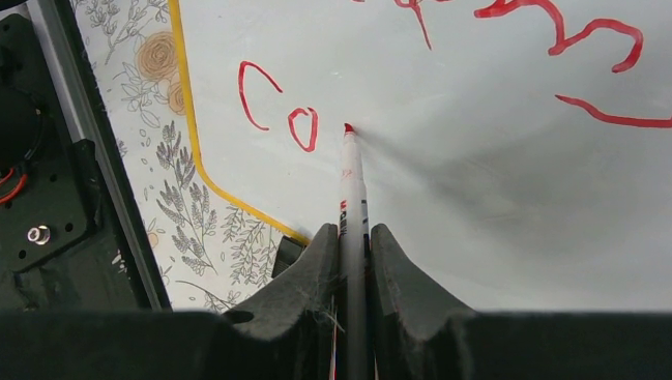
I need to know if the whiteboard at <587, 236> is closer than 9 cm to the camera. no
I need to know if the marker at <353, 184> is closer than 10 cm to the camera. no
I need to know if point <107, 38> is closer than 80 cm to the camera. yes
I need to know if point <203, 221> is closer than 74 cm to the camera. yes
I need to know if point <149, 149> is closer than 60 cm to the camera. yes
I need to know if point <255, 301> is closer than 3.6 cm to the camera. no
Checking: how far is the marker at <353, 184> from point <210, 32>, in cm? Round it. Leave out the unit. 10
